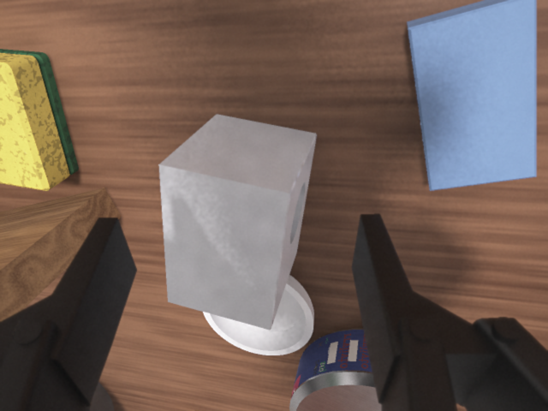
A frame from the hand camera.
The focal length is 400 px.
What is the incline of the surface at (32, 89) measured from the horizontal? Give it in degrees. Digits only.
90

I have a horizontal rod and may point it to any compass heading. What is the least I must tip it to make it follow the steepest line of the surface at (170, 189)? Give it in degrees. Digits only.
0

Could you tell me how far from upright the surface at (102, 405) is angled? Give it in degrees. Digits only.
24

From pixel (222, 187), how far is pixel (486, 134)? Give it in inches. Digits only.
4

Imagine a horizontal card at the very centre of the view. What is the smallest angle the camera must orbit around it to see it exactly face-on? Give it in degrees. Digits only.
35

